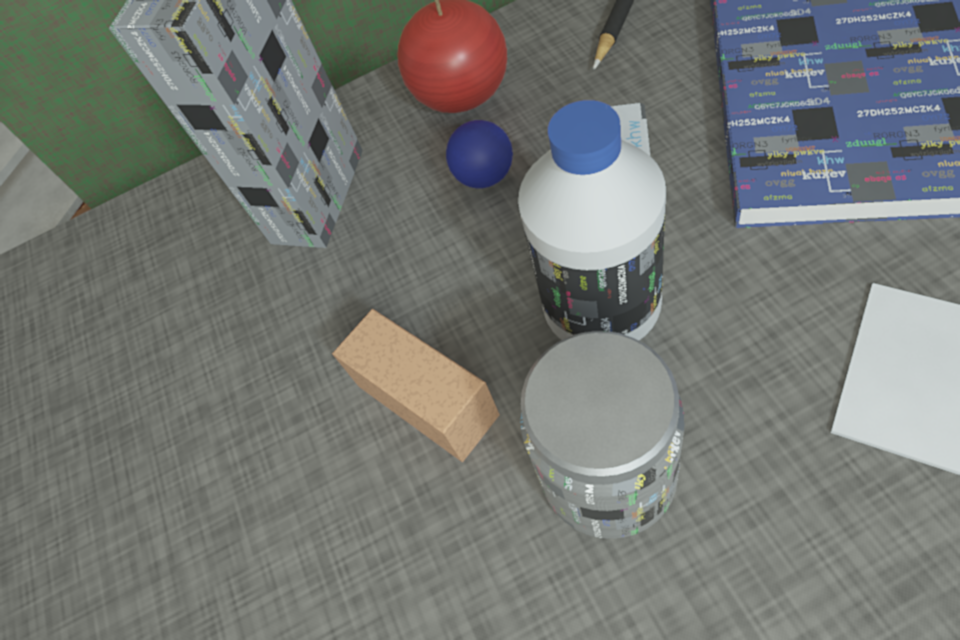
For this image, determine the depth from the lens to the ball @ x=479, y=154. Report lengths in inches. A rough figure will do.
17 inches
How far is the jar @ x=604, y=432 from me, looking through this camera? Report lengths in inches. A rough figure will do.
11 inches
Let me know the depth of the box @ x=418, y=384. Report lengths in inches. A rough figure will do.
14 inches
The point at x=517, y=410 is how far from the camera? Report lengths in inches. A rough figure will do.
16 inches
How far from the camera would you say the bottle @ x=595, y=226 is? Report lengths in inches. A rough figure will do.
12 inches
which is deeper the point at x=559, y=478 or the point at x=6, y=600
The point at x=6, y=600
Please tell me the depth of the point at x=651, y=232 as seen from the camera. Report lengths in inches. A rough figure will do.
13 inches
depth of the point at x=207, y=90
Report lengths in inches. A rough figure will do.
14 inches
